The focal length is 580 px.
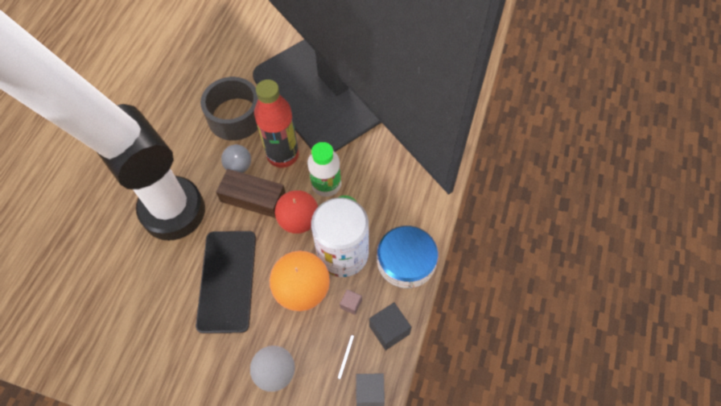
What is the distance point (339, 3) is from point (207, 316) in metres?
0.452

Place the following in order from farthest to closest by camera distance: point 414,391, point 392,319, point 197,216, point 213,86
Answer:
point 414,391, point 213,86, point 197,216, point 392,319

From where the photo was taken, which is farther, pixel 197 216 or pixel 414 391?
pixel 414 391

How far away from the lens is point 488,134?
196.5cm

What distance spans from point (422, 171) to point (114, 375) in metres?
0.523

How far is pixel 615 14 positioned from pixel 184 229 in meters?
1.978

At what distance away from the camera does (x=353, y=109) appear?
954 millimetres

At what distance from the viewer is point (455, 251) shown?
1.773m

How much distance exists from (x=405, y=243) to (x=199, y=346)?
314 mm

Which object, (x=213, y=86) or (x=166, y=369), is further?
(x=213, y=86)

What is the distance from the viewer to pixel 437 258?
0.810 meters

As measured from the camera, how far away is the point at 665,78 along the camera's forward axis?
206.6 cm

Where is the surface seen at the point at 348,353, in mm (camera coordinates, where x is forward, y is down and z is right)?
(780, 201, -16)

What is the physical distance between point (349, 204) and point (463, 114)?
0.666 ft

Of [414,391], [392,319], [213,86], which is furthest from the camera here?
[414,391]

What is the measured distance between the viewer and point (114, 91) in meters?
0.988

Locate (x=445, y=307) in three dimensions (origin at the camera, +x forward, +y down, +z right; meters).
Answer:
(1.694, 0.303, 0.246)

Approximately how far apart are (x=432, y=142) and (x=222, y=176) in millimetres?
353

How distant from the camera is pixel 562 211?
1831 mm

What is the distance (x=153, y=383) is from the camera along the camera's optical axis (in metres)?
0.768

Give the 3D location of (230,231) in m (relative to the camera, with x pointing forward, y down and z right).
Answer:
(0.858, 0.042, -0.191)

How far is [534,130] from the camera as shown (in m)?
1.971
